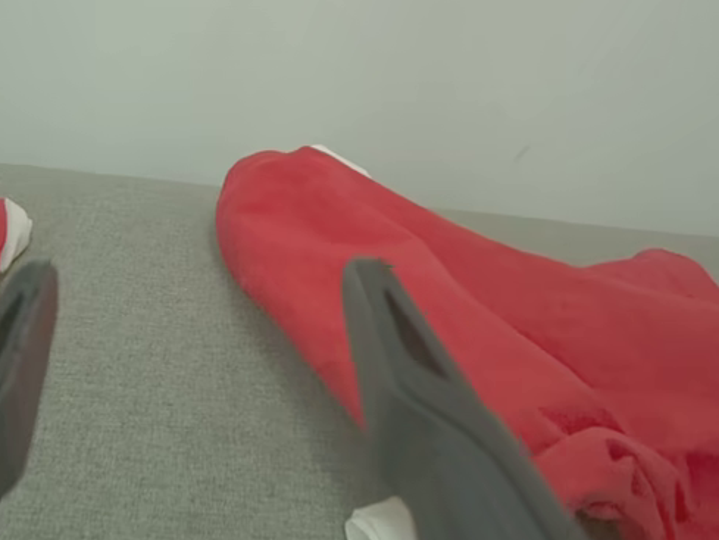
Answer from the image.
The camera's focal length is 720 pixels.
<question>Range to point x=475, y=293? Use a full sentence.</question>
<answer>The scene depth at point x=475, y=293 is 36.0 centimetres.</answer>
<question>Estimate the camera's range to point x=199, y=53. Use a full sentence.</question>
<answer>Point x=199, y=53 sits 60.0 centimetres from the camera.</answer>
<question>What's the camera depth reading for point x=249, y=381? Use a full sentence.</question>
<answer>By my estimate, point x=249, y=381 is 30.1 centimetres from the camera.</answer>
<question>Give me the direct distance from point x=249, y=381 to point x=81, y=225. Use a full sentence.</question>
<answer>From point x=249, y=381 to point x=81, y=225 it is 16.2 centimetres.</answer>
